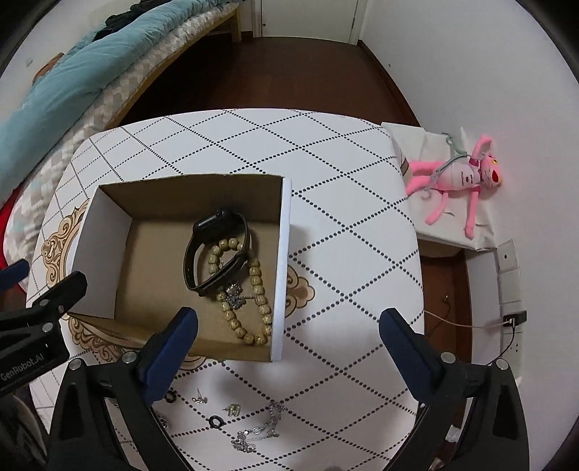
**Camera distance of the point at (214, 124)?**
~25.9 cm

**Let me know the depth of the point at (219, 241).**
~19.4 cm

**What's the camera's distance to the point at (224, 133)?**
~25.2 cm

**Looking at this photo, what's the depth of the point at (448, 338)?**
~57.5 cm

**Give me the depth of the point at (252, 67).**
~105.3 cm

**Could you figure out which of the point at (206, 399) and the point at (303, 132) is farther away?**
The point at (303, 132)

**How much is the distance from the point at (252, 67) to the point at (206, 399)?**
~155.2 cm

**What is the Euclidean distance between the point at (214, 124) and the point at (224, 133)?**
~2.9 cm

